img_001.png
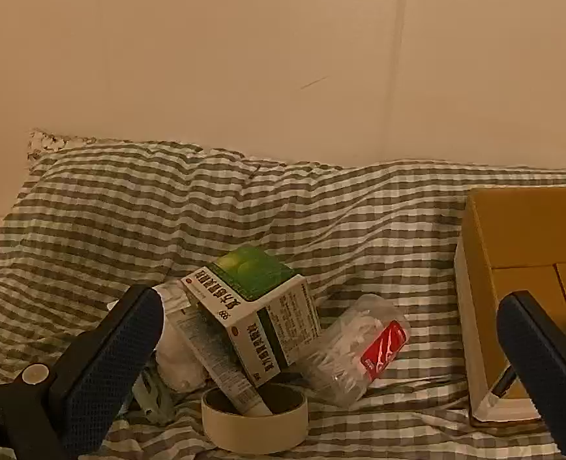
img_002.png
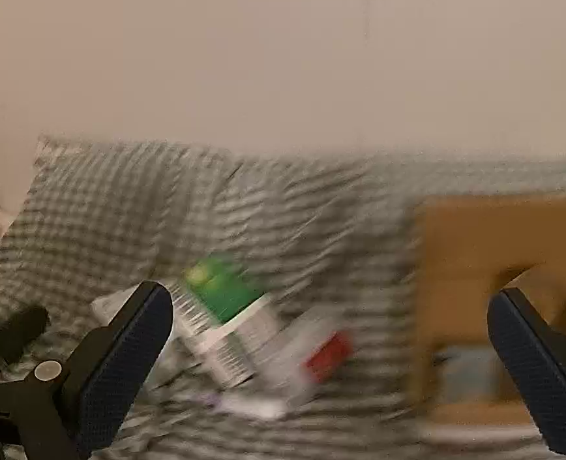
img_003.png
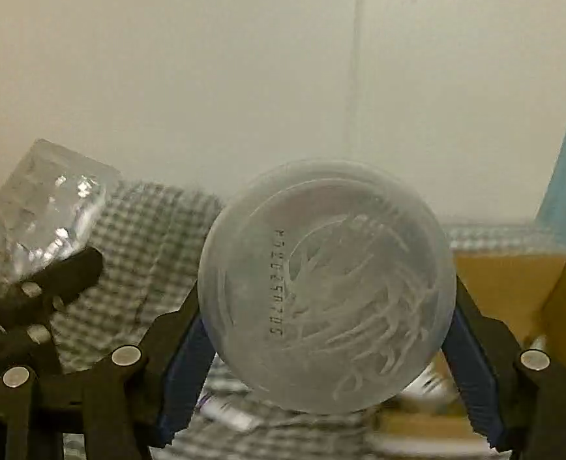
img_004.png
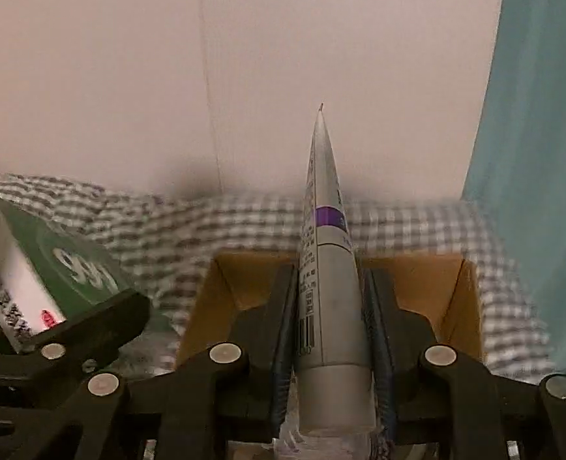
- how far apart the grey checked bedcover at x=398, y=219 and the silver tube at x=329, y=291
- ~346 mm.
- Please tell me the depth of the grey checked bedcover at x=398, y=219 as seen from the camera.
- ~434 mm.
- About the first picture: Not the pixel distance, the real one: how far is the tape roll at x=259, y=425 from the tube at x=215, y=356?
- ~68 mm.
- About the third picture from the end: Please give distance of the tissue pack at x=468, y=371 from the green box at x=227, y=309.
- ~209 mm.
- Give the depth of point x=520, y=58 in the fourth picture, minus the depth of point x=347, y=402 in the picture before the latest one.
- 263 mm.
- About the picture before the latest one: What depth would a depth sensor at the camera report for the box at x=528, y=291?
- ~387 mm.
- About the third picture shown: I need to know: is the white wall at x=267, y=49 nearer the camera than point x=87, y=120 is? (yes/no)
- Yes.
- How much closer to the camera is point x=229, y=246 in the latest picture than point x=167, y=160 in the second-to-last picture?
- 172 mm.
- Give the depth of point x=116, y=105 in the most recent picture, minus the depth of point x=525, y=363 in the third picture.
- 375 mm.
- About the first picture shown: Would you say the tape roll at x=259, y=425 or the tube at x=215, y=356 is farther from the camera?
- The tube.
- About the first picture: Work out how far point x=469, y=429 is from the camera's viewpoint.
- ~249 mm.
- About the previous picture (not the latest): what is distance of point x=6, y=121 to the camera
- ~603 mm.
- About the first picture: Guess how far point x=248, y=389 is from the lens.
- ~271 mm.
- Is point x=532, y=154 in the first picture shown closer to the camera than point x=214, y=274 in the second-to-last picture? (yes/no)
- No.
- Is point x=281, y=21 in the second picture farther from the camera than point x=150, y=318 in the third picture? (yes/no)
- No.
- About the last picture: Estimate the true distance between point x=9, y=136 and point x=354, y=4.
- ~522 mm.
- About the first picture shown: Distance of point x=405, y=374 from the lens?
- ~307 mm.
